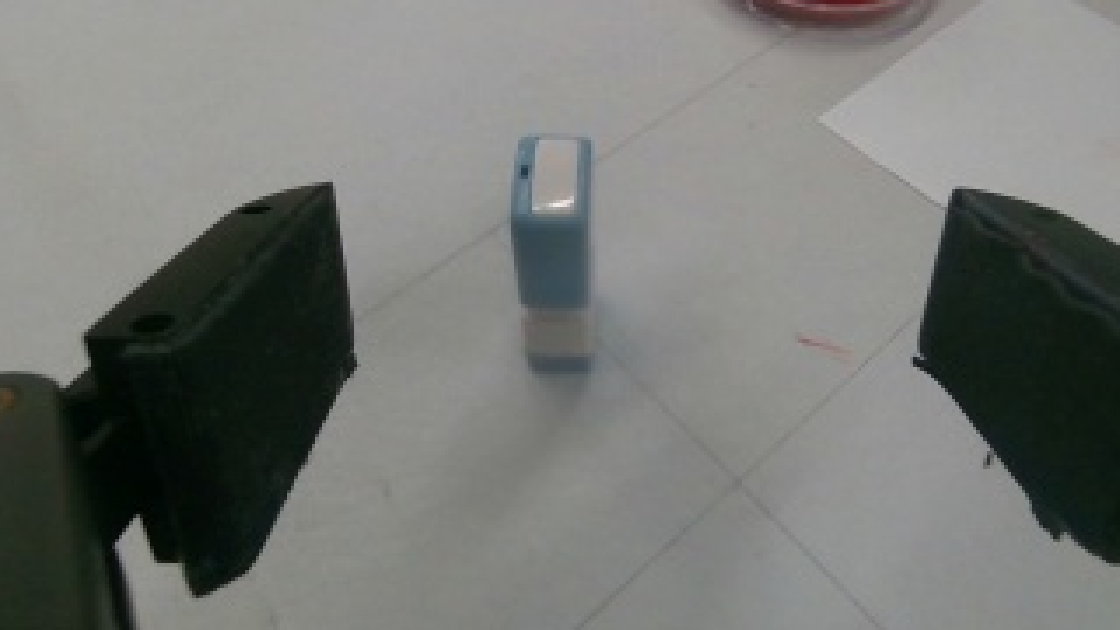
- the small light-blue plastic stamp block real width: 1.4 centimeters.
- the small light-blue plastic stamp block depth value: 14.1 centimeters.
